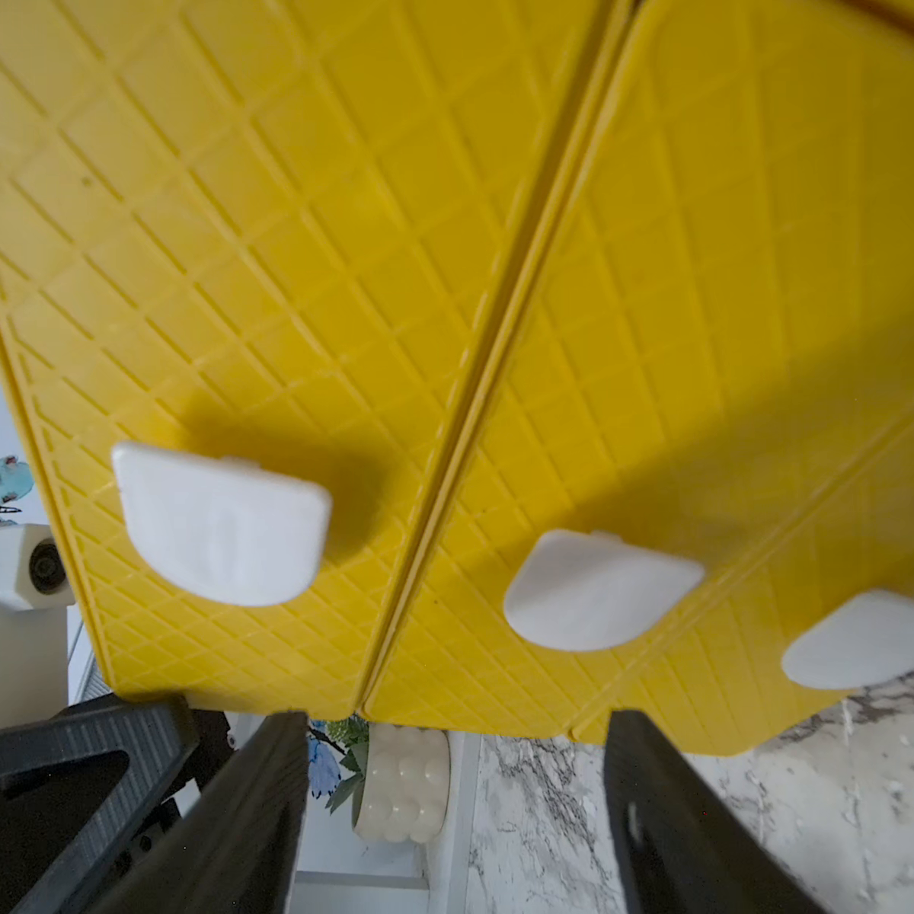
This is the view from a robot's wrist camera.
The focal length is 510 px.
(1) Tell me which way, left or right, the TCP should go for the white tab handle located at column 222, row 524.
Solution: With the gripper as reference, the white tab handle located at column 222, row 524 sits to the left.
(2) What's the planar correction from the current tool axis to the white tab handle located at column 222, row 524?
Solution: Aligning the claw with the white tab handle located at column 222, row 524 in the tool frame takes 1.5 in to the left and 1.5 in up.
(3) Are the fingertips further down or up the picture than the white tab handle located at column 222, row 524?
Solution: In the picture, the fingertips appear further down.
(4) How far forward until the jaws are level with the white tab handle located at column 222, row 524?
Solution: The white tab handle located at column 222, row 524 lies ahead of the gripper tips, along the gripper axis, by 0.4 in.
